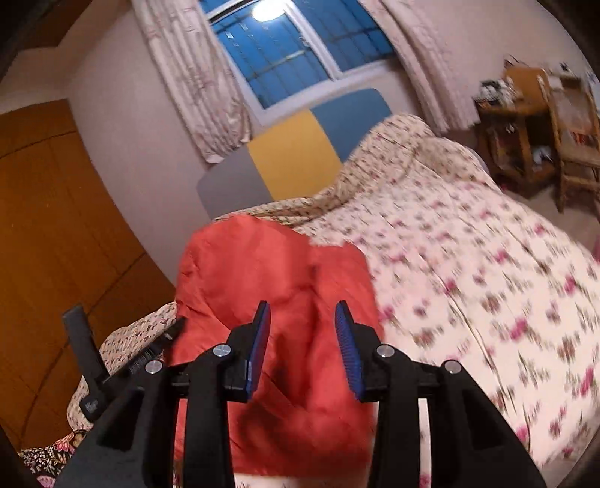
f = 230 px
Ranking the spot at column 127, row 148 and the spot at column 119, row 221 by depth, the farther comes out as the spot at column 119, row 221.
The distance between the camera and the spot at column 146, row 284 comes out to 160.6 centimetres.
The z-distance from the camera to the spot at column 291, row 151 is 105.9 centimetres.
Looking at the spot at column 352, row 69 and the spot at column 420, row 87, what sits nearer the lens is the spot at column 420, row 87.
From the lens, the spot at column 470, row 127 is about 101.4 centimetres away.
